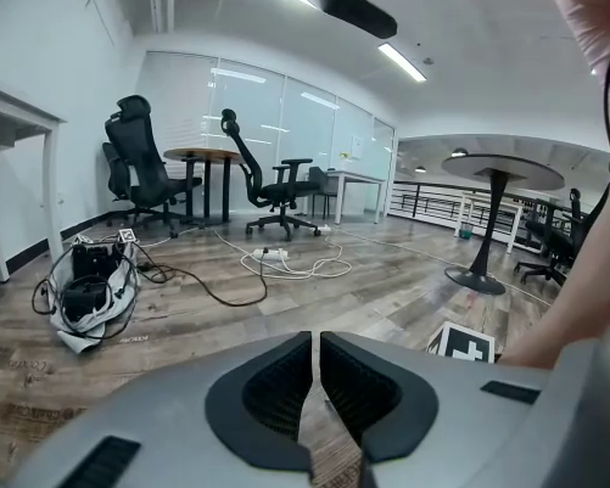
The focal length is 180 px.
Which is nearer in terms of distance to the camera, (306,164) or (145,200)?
(145,200)

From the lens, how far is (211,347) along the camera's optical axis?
40.6cm

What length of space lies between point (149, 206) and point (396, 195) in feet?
17.23

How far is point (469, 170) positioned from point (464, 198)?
210.5cm

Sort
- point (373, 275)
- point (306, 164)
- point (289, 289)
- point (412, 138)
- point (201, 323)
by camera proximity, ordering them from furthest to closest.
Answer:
point (412, 138) → point (306, 164) → point (373, 275) → point (289, 289) → point (201, 323)

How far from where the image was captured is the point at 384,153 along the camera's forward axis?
3975mm

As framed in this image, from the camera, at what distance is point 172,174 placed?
2.04 meters

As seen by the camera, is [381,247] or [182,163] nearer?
[381,247]

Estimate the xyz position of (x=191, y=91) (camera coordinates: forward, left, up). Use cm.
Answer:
(181.6, 152.3, 201.3)

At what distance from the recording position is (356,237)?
176.0cm

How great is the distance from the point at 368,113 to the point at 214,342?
4.56m

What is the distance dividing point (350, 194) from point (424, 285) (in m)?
3.15

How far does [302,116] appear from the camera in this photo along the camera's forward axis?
2704 mm

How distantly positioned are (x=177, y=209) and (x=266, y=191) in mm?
1702

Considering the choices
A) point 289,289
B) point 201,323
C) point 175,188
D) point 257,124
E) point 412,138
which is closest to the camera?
point 201,323

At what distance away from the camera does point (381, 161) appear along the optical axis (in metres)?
4.00

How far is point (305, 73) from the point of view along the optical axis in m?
2.46

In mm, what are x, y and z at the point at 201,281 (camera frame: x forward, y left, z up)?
(704, 429, -156)

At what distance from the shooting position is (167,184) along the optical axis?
114.2 cm

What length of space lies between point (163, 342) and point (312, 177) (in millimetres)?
2736

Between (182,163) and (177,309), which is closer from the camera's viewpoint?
(177,309)

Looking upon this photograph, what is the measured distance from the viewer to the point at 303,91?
257.0cm

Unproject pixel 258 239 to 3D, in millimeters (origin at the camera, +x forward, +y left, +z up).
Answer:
(1421, 362, 38)
